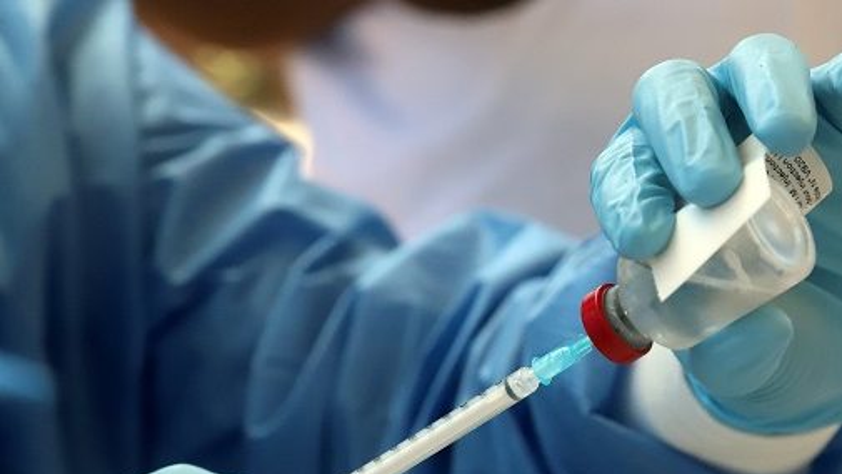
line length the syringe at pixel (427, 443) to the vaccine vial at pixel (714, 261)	4 inches
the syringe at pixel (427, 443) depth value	20 inches
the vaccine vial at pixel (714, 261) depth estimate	18 inches
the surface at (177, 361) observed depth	26 inches
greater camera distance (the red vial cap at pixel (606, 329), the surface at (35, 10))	The surface at (35, 10)
